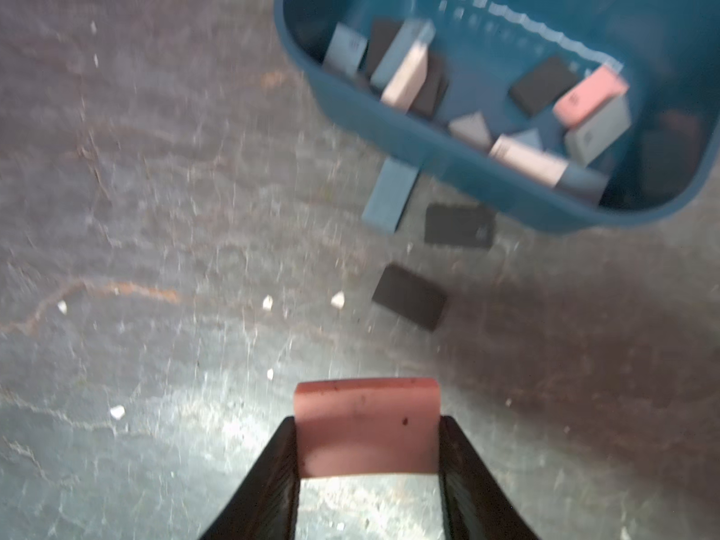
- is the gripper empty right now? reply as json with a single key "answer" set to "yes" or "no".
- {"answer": "no"}
- By what amount is the surface at (637, 303) deeper than the storage box at pixel (457, 159)? I need it in inches. Answer in a sentence.
- Taking the storage box at pixel (457, 159) as the reference, the surface at (637, 303) is farther away by 1.5 inches.
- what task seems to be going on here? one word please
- sorting
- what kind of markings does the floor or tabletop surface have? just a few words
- cracks and small pale flecks
